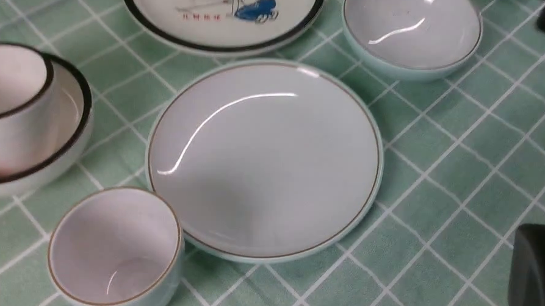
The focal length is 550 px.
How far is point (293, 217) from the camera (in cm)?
41.0
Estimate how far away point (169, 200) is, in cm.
39.6
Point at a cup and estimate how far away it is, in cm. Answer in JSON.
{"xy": [116, 247], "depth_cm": 36.2}
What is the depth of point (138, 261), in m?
0.373
